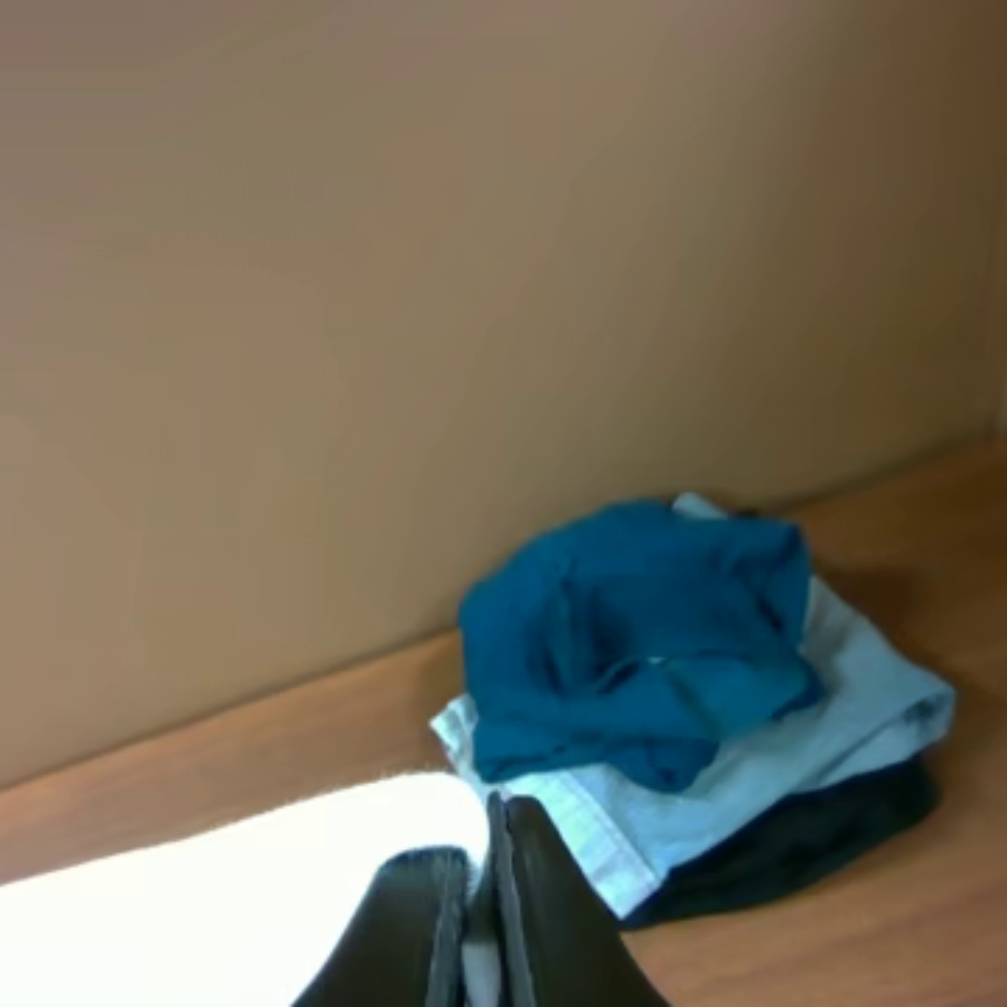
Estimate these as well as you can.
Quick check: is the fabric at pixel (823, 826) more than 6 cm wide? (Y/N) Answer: N
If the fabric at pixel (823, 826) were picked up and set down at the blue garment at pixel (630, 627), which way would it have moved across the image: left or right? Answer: Left
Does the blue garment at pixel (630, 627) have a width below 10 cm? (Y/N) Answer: N
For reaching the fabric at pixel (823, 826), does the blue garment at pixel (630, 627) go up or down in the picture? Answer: Down
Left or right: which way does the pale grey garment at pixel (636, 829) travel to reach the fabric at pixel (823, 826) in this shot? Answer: Right
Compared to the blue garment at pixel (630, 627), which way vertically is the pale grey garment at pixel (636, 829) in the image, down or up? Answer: Down
